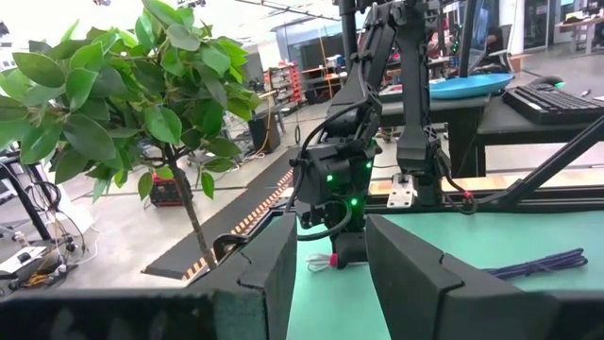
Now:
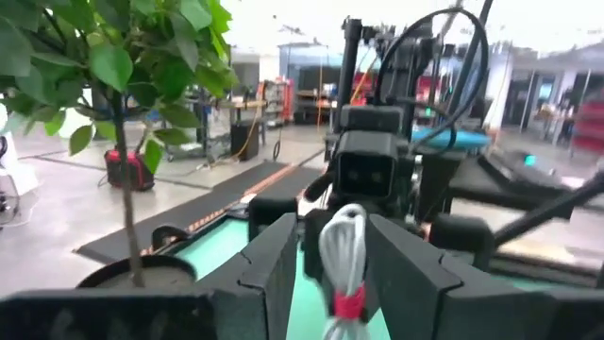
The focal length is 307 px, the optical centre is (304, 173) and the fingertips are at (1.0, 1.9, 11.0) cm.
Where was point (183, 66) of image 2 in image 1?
[215, 105]
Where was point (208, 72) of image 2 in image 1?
[233, 100]
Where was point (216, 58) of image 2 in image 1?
[237, 85]
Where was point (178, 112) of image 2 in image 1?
[220, 144]
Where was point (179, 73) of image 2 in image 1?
[214, 111]
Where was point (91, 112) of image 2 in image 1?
[149, 162]
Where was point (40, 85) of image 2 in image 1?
[118, 158]
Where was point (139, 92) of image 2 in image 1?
[187, 138]
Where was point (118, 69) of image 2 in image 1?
[170, 126]
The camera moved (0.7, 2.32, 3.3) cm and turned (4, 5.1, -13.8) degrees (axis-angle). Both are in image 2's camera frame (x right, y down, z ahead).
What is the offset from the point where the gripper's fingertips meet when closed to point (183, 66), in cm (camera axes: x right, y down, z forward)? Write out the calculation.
Match in image 1: (215, 105)
Lens distortion: small
Corrected for the turn = (215, 105) rotated by (-4, -5.1, 13.8) degrees = (203, 103)
Shift in y = 103 - 66 = 37 px
Pixels from centre = 103 - 173 = -70 px
Depth = (focal length × move down - pixels from centre × move ahead) / shift = (307 × 2.32 - (-70) × 3.3) / 37 = (712.24 - (-231)) / 37 = 943.24 / 37 = 25.5 cm
Right of the camera ≈ -10.2 cm
Down from the camera ≈ -8.9 cm
Offset = (right, down, depth) - fingertips = (-10.2, -8.9, 25.5) - (1.0, 1.9, 11.0) = (-11.2, -10.8, 14.5) cm
Between the fingers? no
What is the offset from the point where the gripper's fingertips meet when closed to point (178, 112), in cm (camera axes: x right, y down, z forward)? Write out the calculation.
Match in image 1: (220, 144)
Lens distortion: small
Corrected for the turn = (220, 144) rotated by (-4, -5.1, 13.8) degrees = (198, 142)
Shift in y = 142 - 112 = 30 px
Pixels from centre = 142 - 173 = -31 px
Depth = (focal length × move down - pixels from centre × move ahead) / shift = (307 × 2.32 - (-31) × 3.3) / 30 = (712.24 - (-102.3)) / 30 = 814.54 / 30 = 27.2 cm
Right of the camera = (x - centre x) × depth / focal length = (178 - 304) × 27.2 / 307 = -11.2 cm
Down from the camera = (y - centre y) × depth / focal length = (112 - 173) × 27.2 / 307 = -5.4 cm
Offset = (right, down, depth) - fingertips = (-11.2, -5.4, 27.2) - (1.0, 1.9, 11.0) = (-12.2, -7.3, 16.2) cm
Between the fingers? no
